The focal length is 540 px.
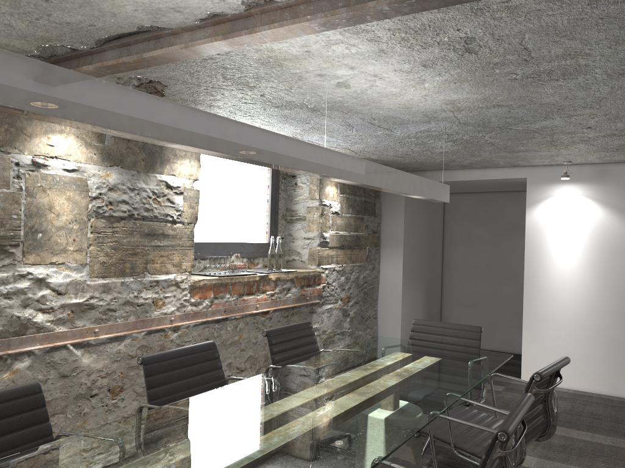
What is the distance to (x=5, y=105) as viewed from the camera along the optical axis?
1.09m

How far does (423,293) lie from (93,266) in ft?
14.7

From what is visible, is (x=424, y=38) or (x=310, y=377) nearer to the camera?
(x=424, y=38)

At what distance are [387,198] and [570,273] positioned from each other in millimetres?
2063

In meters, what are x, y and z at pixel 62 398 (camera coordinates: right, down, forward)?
(-1.33, 0.88, 2.87)

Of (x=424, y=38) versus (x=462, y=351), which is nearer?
(x=424, y=38)

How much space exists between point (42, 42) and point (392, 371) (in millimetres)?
2190

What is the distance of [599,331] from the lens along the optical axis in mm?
5030

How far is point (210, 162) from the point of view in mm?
4362

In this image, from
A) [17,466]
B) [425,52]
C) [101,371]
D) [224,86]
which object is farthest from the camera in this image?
[101,371]

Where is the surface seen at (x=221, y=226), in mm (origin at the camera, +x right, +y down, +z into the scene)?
(-753, -63, 4499)

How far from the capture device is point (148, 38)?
212 centimetres

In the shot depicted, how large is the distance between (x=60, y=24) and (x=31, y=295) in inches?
54.1

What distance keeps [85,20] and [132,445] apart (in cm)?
150

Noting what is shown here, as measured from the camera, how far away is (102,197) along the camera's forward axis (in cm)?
304

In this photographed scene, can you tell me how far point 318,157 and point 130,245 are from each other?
1618mm

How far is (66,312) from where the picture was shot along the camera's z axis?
2883mm

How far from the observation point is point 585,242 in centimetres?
511

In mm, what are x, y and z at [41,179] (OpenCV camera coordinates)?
(-1377, -278, 2752)

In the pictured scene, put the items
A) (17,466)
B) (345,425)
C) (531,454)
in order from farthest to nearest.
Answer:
(531,454)
(345,425)
(17,466)

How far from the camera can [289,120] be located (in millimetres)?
3588

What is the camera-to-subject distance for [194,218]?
366 centimetres
